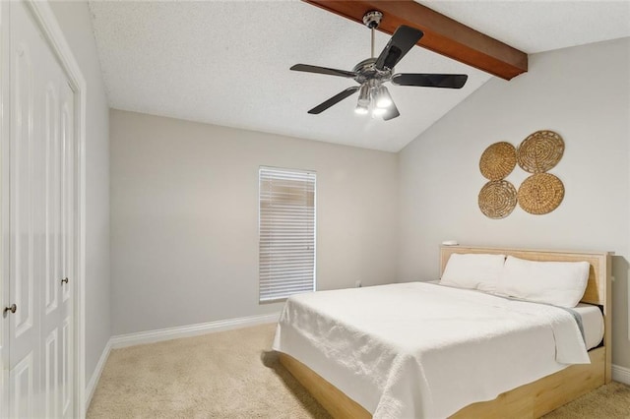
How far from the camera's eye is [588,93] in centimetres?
289

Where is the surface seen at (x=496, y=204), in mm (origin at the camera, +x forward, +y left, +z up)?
(3557, -2008, 60)

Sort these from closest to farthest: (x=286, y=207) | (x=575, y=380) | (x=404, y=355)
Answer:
1. (x=404, y=355)
2. (x=575, y=380)
3. (x=286, y=207)

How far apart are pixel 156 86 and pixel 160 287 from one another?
6.67ft

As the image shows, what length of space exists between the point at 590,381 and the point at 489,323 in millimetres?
1241

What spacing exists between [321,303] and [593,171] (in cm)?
264

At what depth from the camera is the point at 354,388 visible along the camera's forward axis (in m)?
1.84

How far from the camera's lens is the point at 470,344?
175 cm

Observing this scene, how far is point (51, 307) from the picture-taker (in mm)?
1573

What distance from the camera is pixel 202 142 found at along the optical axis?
366 centimetres

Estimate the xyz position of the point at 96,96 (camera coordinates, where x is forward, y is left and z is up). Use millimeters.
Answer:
(2564, 1738, 898)

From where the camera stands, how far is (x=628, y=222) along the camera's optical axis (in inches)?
103

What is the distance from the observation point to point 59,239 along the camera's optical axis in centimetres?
168

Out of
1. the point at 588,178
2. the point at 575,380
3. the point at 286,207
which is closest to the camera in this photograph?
the point at 575,380

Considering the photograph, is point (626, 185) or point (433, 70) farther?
point (433, 70)

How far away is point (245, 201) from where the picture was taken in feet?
12.7

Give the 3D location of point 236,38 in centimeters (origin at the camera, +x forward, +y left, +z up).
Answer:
(260, 63, 138)

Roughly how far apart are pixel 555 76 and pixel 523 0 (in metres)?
1.11

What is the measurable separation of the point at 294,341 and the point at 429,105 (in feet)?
10.3

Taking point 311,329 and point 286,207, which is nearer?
point 311,329

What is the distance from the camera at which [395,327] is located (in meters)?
1.96

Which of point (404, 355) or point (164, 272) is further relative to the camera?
point (164, 272)

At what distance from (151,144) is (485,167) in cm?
370
